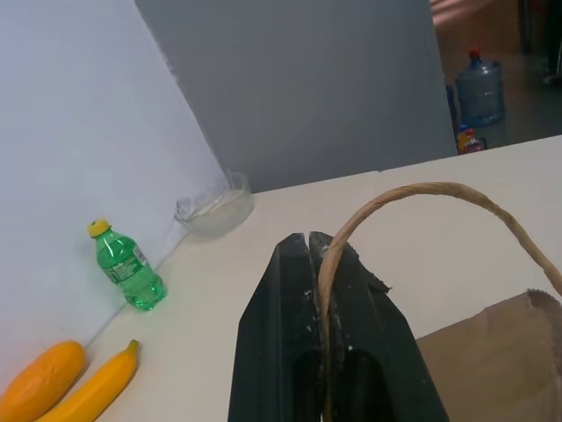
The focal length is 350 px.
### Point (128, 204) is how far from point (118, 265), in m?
0.159 m.

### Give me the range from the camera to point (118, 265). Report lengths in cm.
51.0 cm.

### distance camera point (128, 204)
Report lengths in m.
0.632 m.

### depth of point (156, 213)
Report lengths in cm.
68.3 cm.

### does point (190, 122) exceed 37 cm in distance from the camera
Yes.

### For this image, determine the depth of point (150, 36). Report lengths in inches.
28.5 in.

